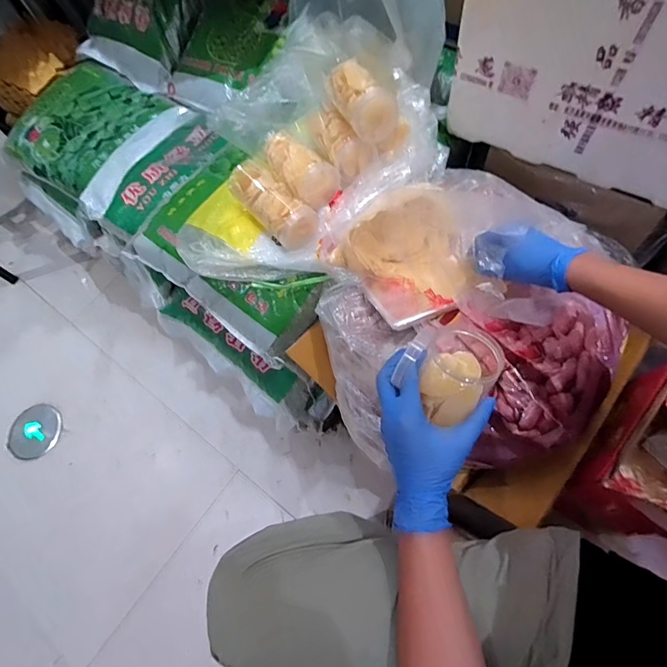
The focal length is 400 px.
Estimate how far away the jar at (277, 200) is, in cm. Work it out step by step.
Edges: (233, 170), (312, 239)
Actual size ≈ 17.7 cm
Size in pixels = √((312 − 233)² + (239 − 170)²) = 105 px
Depth = focal length × actual size / size in pixels = 400 × 17.7 / 105 = 67.4 cm
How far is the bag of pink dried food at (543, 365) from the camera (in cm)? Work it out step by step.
Edges: (511, 284), (511, 465)
Actual size ≈ 25.4 cm
Size in pixels = 465 − 284 = 181 px
Depth = focal length × actual size / size in pixels = 400 × 25.4 / 181 = 56.1 cm
